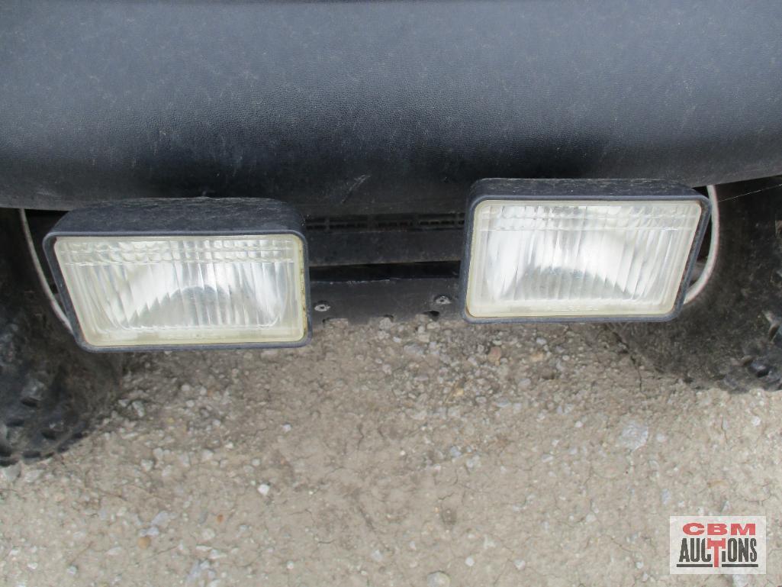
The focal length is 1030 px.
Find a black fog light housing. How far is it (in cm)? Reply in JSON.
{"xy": [182, 273], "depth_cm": 64.7}
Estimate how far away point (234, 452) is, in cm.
90.1
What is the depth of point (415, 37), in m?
0.640
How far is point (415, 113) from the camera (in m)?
0.641
